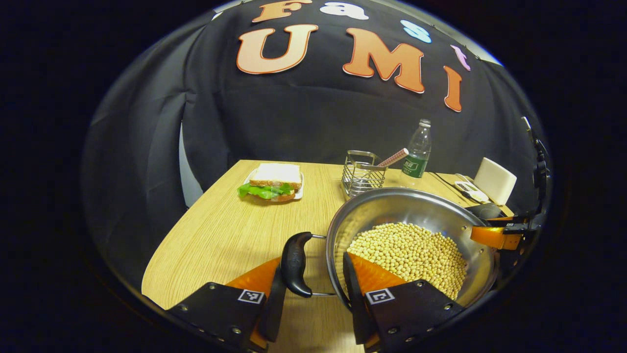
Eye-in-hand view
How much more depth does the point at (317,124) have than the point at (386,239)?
366 mm
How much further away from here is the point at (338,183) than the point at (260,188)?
131 mm
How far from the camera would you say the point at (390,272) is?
89 mm
